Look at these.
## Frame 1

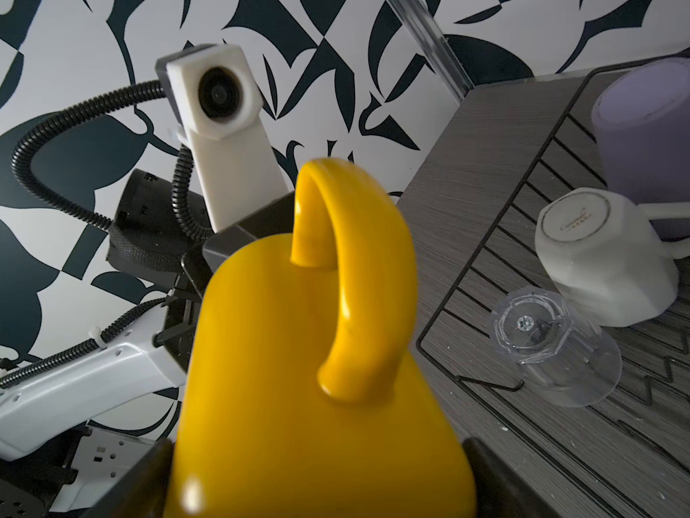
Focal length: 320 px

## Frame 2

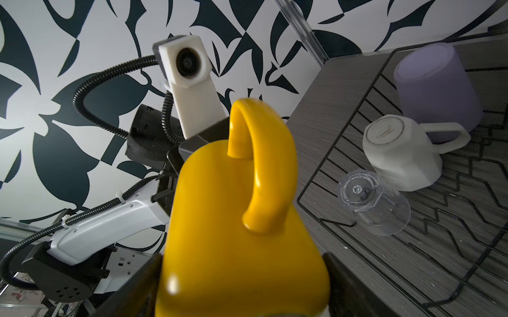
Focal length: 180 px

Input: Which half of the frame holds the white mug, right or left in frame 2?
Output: Right.
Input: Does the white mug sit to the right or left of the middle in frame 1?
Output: Right.
